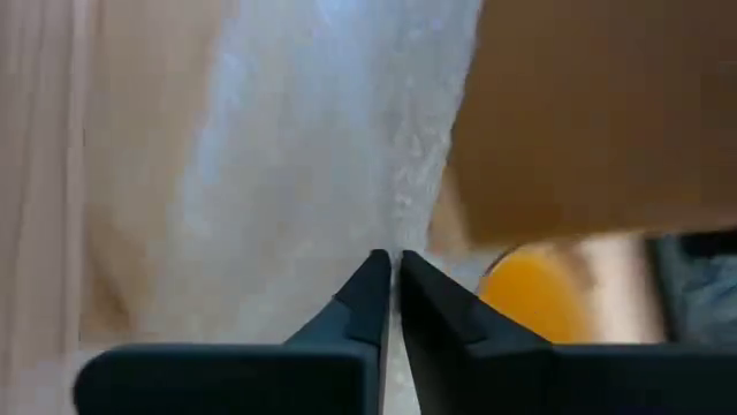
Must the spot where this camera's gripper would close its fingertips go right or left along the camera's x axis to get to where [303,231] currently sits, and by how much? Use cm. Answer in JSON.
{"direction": "left", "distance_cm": 5.0}

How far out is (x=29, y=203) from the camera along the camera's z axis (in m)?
0.16

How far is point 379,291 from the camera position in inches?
3.05

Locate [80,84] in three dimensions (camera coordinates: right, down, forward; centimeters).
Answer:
(-14.1, -6.0, 17.9)

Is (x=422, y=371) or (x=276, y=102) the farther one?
(x=276, y=102)

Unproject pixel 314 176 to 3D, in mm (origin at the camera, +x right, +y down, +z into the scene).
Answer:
(-34, -20, 233)

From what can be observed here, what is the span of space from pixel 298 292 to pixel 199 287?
5.3 cm

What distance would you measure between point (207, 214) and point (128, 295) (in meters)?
0.05

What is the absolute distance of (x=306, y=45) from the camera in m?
0.25

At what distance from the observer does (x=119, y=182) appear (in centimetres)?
17.9

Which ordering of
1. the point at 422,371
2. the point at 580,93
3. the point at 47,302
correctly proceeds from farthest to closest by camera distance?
the point at 580,93 > the point at 47,302 > the point at 422,371

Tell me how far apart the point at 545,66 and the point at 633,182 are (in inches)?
3.56

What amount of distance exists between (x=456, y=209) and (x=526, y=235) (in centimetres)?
5.4

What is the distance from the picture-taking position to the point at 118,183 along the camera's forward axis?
0.18 metres

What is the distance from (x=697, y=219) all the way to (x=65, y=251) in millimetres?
299

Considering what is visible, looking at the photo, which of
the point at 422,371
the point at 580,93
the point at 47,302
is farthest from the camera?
the point at 580,93

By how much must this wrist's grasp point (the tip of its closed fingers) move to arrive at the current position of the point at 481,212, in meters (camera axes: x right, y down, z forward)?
(0.076, -0.016, 0.177)

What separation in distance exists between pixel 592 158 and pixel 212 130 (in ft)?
0.72

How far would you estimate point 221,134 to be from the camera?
8.28 inches

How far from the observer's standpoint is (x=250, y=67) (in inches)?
8.90

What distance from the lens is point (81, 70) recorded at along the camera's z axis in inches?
7.12

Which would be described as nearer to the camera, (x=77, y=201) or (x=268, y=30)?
(x=77, y=201)

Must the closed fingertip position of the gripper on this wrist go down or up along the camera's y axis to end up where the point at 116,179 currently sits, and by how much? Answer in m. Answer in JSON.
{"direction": "up", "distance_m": 0.033}

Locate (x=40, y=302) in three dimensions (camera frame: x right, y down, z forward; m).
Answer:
(-0.139, 0.040, 0.156)

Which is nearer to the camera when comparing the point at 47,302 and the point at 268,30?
the point at 47,302

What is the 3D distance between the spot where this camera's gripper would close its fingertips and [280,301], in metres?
0.12

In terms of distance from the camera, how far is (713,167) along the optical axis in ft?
0.57
